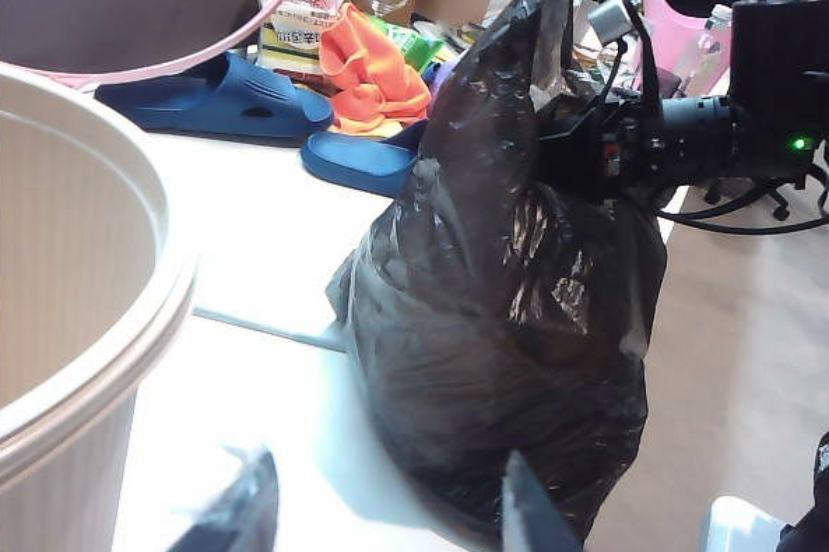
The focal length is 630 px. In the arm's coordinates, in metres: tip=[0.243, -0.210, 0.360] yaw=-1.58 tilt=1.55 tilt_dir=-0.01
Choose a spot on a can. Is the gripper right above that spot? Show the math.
Can: at (63, 277)
Where the gripper would land: below the image
Gap right in the image ≈ -0.160 m
Gap up in the image ≈ 0.197 m
Image right, in the arm's axes = (cos(yaw), sin(yaw)) = (cos(-1.58), sin(-1.58)) = (-0.009, -1.000)
Image up, in the arm's axes = (-sin(yaw), cos(yaw)) = (1.000, -0.009)
Move = gap right × image right + gap up × image up = -0.160 × (-0.009, -1.000) + 0.197 × (1.000, -0.009) = (0.198, 0.158) m
Target = tip + move = (0.243, -0.210) + (0.198, 0.158) = (0.441, -0.052) m
Length of the move = √(0.198² + 0.158²) = 0.253 m
Lined up (within 0.02 m)? 0.253 ≥ 0.02, so no
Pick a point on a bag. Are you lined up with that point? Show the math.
Bag: at (509, 303)
Where the gripper would land: below the image
Gap right in the image ≈ 0.070 m
Gap up in the image ≈ 0.229 m
Image right, in the arm's axes = (cos(yaw), sin(yaw)) = (cos(-1.58), sin(-1.58)) = (-0.009, -1.000)
Image up, in the arm's axes = (-sin(yaw), cos(yaw)) = (1.000, -0.009)
Move = gap right × image right + gap up × image up = 0.070 × (-0.009, -1.000) + 0.229 × (1.000, -0.009) = (0.228, -0.072) m
Target = tip + move = (0.243, -0.210) + (0.228, -0.072) = (0.471, -0.282) m
Length of the move = √(0.228² + (-0.072)²) = 0.239 m
Lined up (within 0.02 m)? 0.239 ≥ 0.02, so no
